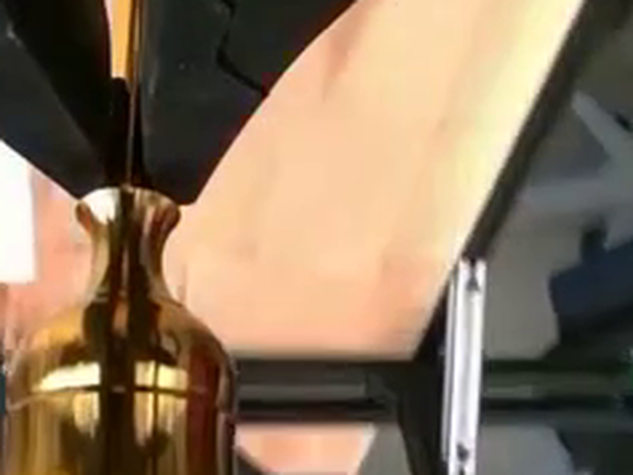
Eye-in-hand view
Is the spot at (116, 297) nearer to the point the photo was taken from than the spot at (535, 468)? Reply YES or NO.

YES

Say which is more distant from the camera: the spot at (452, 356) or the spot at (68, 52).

spot at (452, 356)

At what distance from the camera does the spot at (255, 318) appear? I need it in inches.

25.1

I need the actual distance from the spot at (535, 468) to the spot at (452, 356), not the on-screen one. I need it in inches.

21.0

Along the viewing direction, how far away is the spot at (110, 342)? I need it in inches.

3.5

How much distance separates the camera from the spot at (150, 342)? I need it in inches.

3.5

